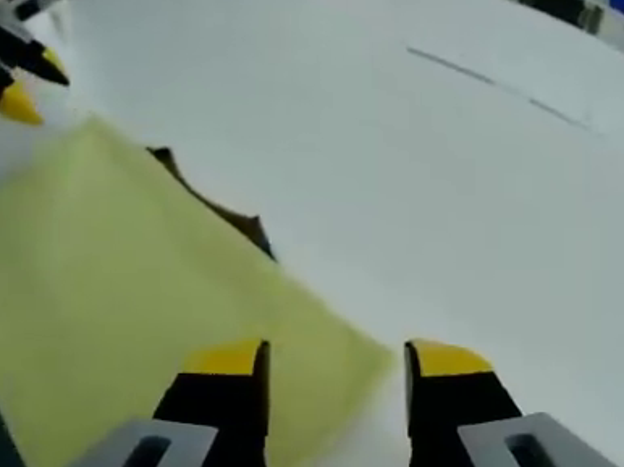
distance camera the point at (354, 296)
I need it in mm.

194 millimetres

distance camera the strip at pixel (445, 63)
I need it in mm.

373 millimetres

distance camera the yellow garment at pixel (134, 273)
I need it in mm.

203 millimetres

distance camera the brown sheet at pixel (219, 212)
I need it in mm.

233 millimetres

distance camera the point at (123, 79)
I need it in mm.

375 millimetres

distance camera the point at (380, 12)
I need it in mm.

503 millimetres

